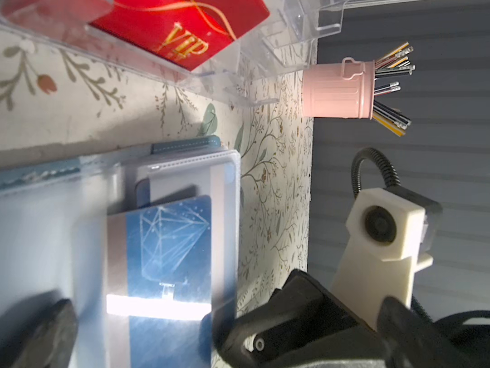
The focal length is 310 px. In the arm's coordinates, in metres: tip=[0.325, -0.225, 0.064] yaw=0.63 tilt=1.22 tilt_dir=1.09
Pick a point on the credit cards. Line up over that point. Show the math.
Credit cards: pixel (161, 245)
Going straight down, the gripper lands at: (130, 295)
Gap right in the picture ≈ 0.013 m
Gap up in the picture ≈ 0.013 m
Picture right, in the arm's axes = (cos(yaw), sin(yaw)) = (cos(0.63), sin(0.63)) = (0.808, 0.589)
Picture up, in the arm's axes = (-sin(yaw), cos(yaw)) = (-0.589, 0.808)
Move = gap right × picture right + gap up × picture up = 0.013 × (0.808, 0.589) + 0.013 × (-0.589, 0.808) = (0.003, 0.018) m
Goal = tip + move = (0.325, -0.225) + (0.003, 0.018) = (0.328, -0.207) m
Length of the move = √(0.003² + 0.018²) = 0.018 m
Lined up before moving (within 0.02 m)? 0.018 < 0.02, so yes
